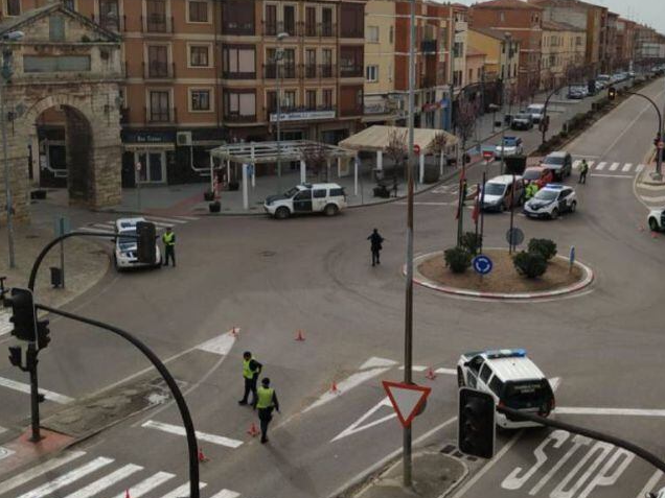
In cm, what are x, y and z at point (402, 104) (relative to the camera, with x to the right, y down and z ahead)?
(491, -1017, 6573)

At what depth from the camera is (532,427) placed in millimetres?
20064

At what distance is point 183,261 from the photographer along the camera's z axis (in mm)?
35524

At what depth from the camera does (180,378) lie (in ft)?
77.8

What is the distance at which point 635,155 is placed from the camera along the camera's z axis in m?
65.5

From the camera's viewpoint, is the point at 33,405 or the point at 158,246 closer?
the point at 33,405

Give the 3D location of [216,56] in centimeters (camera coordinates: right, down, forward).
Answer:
(-640, -1073, 5283)

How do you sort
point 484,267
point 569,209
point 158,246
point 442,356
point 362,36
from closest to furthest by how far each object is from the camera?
point 442,356 < point 484,267 < point 158,246 < point 569,209 < point 362,36

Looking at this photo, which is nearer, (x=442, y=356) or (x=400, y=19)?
(x=442, y=356)

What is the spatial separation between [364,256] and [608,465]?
1865 centimetres

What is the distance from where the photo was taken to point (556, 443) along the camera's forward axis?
19331 mm

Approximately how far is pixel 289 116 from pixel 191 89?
19.2 ft

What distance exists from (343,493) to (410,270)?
14.5 feet

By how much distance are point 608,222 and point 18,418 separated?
28.8 m

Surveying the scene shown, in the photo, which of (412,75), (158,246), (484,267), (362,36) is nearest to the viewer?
(412,75)

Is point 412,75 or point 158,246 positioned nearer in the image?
point 412,75

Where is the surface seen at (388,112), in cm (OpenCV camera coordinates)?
(383, -936, 6376)

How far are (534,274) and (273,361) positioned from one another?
35.3ft

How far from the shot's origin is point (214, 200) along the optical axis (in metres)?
46.9

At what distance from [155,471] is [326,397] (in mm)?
4862

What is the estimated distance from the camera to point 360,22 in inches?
2346

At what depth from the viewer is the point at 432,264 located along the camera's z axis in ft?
112

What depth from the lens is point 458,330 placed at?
26844 mm
